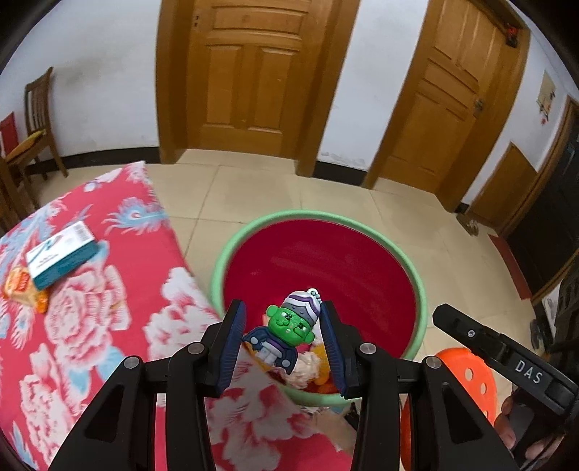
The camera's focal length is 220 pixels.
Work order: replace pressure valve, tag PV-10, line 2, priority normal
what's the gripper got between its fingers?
A small green, white and blue object.

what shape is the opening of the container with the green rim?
The opening is round.

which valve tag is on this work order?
The valve tag is PV-10.

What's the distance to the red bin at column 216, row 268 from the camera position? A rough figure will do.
9 inches.

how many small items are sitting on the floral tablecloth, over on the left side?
There are two small items on the left side of the tablecloth.

